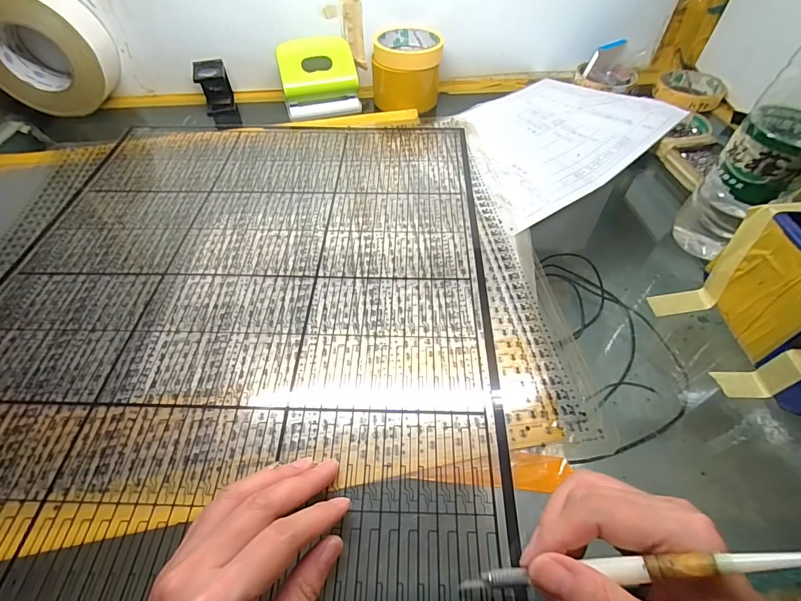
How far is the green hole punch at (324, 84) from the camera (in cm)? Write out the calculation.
Edge pixels: (313, 37), (324, 117)
True span ≈ 10.9 cm
Span in pixels = sqrt((324 - 313)^2 + (117 - 37)^2) = 81 px
Focal length ≈ 400 px
Distance = focal length * true span / span in pixels = 400 * 10.9 / 81 = 53.8 cm
